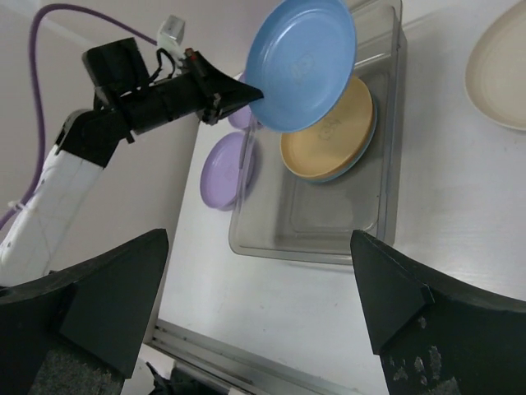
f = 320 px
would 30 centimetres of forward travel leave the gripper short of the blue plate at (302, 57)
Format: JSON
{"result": true}
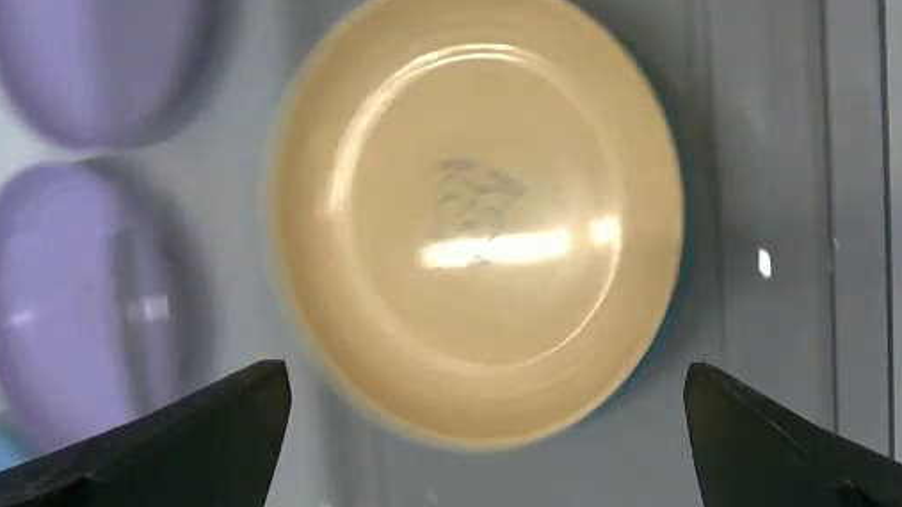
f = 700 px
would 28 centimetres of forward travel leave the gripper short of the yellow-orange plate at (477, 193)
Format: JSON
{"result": false}
